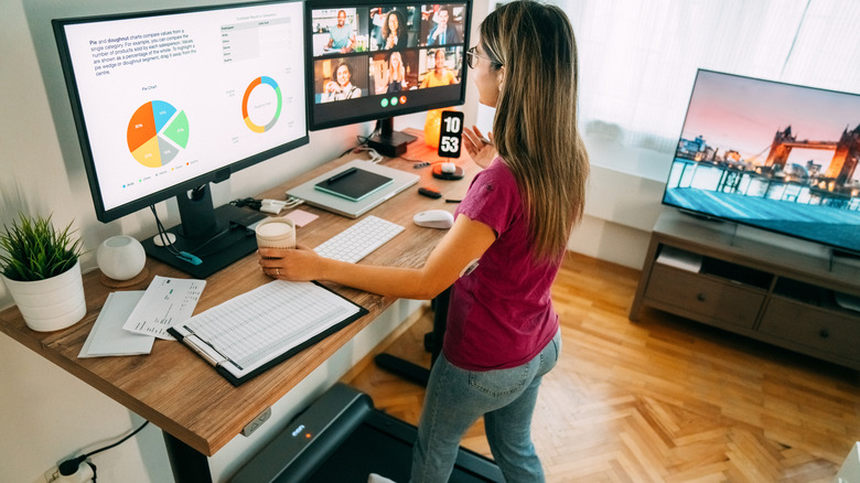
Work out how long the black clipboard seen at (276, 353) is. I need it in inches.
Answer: 12.6 in
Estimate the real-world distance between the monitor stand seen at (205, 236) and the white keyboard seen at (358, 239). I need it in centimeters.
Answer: 34.1 cm
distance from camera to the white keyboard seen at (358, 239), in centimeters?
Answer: 177.7 cm
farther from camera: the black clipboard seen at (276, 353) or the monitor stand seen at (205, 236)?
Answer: the monitor stand
